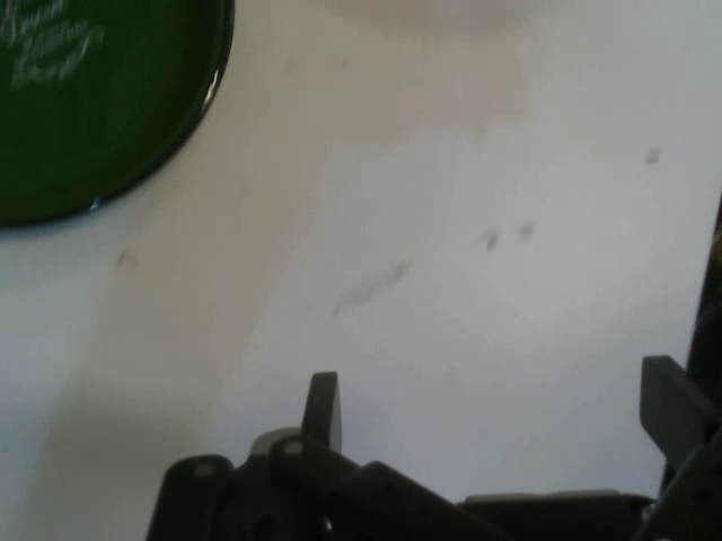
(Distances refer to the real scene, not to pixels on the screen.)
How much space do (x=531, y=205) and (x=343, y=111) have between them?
119mm

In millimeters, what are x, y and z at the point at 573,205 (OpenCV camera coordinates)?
(121, -37, 391)

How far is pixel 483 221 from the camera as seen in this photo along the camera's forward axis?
38.5cm

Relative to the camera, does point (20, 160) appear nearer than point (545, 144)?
Yes

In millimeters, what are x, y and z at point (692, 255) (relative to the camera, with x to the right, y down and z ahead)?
(190, -8, 396)

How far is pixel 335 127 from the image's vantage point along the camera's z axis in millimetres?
380

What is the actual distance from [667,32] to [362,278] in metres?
0.232

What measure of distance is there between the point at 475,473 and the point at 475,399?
40 millimetres

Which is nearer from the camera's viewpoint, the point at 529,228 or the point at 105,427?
the point at 105,427

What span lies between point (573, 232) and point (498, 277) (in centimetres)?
5.1

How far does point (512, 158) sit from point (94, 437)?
27.2 cm

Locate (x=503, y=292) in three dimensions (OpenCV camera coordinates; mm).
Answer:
(80, 13, 383)

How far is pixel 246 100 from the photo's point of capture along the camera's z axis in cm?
37.6

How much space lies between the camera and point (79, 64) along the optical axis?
0.364 meters

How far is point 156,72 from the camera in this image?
36.8cm

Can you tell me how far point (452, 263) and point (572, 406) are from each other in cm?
10.4

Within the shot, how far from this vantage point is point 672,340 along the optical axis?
1.282 ft

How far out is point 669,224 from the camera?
1.297ft

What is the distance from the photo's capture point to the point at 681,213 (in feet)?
1.301

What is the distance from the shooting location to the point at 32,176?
0.356 meters

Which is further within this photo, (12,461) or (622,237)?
(622,237)
